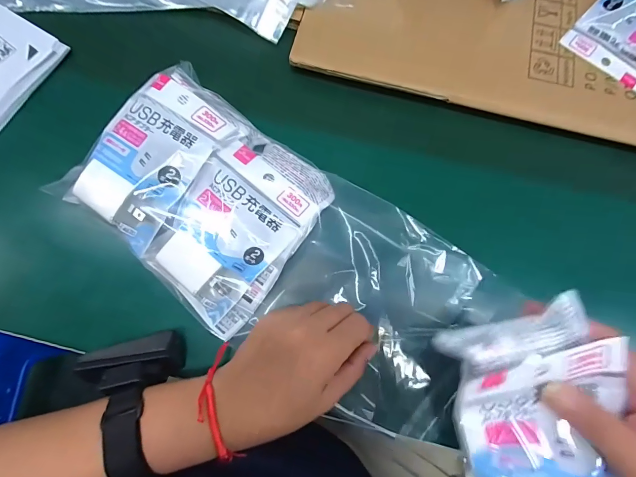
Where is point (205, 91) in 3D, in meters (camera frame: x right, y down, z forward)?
(-0.103, -0.134, 0.311)

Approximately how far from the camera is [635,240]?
0.435 m

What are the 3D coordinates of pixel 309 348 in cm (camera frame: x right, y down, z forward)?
(-0.6, 7.4, 22.8)

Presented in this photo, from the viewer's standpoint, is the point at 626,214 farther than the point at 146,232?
Yes

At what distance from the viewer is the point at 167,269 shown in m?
0.278

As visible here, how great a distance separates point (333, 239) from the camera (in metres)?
0.350

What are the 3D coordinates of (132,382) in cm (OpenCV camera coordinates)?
(-13.4, 10.4, 24.6)

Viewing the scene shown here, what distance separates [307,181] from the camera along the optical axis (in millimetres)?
299

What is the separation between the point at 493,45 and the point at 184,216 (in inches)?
14.03

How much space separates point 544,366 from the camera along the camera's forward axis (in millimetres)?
202

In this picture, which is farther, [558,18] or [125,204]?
[558,18]

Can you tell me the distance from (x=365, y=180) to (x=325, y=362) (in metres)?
0.257

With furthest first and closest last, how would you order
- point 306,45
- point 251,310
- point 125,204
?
1. point 306,45
2. point 251,310
3. point 125,204

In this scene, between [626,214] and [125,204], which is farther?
[626,214]

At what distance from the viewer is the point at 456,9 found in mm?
370

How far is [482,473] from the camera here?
215 millimetres

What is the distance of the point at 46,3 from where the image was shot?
361mm

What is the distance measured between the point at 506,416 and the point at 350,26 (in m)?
0.379

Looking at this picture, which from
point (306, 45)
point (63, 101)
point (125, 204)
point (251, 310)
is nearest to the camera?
point (125, 204)

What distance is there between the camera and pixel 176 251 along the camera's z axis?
0.275 meters

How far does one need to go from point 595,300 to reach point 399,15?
1.553 ft

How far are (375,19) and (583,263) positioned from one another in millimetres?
420

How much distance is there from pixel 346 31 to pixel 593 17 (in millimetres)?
267
